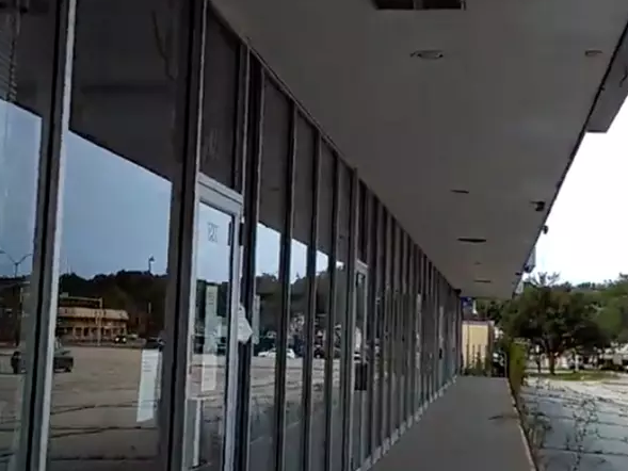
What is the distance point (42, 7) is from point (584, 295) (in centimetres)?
4457

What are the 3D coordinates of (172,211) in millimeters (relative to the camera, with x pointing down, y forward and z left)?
(-96, 4073, 561)

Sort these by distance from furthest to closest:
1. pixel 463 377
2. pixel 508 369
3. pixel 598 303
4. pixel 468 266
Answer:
pixel 598 303 > pixel 463 377 > pixel 508 369 > pixel 468 266

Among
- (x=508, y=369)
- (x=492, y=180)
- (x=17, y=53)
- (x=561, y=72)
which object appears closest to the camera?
(x=17, y=53)

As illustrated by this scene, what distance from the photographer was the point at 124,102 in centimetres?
355

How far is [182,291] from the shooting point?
4163 mm

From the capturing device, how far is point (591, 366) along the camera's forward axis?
52165mm

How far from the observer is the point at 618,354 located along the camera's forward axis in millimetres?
62703

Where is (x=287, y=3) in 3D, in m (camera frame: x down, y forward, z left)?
(-1.01, 4.42, 0.12)

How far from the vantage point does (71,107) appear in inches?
122

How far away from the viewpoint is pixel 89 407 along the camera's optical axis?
3.30 m

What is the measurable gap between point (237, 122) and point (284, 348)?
178cm

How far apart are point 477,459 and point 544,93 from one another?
6007mm

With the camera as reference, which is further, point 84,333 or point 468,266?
point 468,266

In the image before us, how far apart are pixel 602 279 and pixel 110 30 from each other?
71712 millimetres

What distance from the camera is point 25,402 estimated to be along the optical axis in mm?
2848

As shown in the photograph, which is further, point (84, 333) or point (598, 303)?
point (598, 303)

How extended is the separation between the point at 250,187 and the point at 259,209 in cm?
24

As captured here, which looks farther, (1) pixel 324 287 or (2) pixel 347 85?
(1) pixel 324 287

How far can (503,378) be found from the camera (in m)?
30.2

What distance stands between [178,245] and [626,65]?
2432 millimetres

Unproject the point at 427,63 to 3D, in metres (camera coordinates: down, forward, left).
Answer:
(-0.90, 5.22, -0.59)

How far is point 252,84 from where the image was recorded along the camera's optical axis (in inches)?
208
